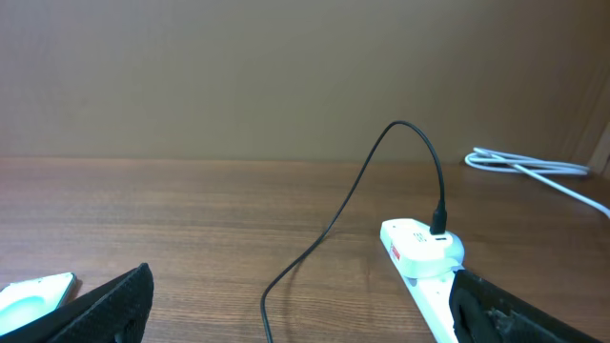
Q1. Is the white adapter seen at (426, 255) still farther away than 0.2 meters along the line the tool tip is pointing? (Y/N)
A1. N

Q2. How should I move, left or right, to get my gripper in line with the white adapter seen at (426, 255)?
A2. right

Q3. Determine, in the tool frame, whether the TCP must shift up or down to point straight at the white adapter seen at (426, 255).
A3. down

